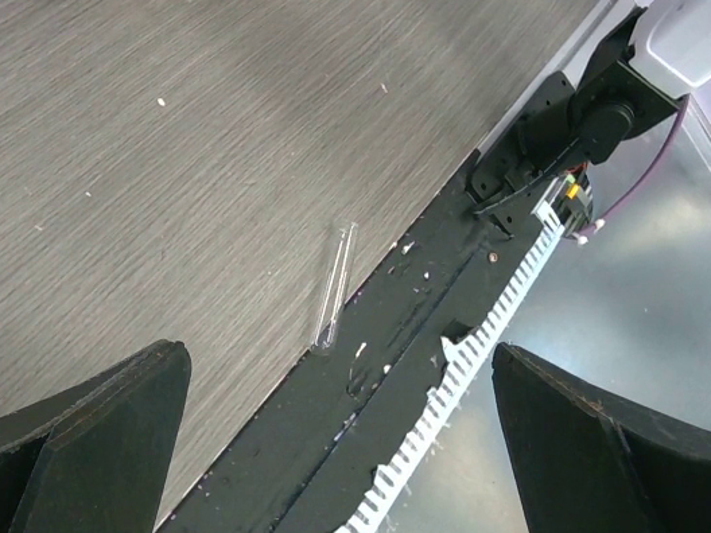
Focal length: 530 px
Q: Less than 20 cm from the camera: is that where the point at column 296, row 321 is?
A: No.
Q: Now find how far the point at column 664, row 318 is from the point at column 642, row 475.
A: 61.5 cm.
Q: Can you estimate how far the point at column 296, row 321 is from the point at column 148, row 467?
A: 26.1 cm.
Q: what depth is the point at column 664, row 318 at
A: 60.2 cm.
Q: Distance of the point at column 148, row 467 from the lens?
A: 11.6 cm.
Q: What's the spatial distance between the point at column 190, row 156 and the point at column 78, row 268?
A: 10.3 cm.
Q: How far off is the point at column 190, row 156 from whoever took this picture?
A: 35.8 cm.
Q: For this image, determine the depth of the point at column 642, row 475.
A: 7.4 cm.
